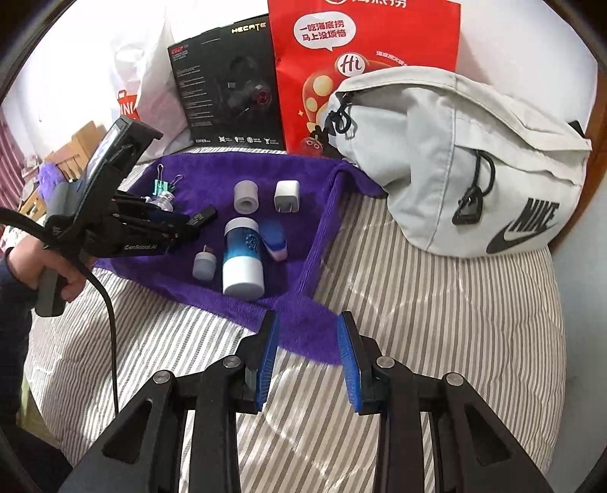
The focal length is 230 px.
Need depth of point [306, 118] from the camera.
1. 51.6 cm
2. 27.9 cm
2

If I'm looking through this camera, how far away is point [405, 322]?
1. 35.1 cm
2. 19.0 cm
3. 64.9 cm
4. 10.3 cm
2

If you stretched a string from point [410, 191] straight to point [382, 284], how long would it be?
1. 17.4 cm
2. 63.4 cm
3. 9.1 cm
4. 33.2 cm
3

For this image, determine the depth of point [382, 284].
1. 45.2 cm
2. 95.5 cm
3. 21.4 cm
3

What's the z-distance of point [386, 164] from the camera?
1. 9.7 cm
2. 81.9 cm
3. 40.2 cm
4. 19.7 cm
4

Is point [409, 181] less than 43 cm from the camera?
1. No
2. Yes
2

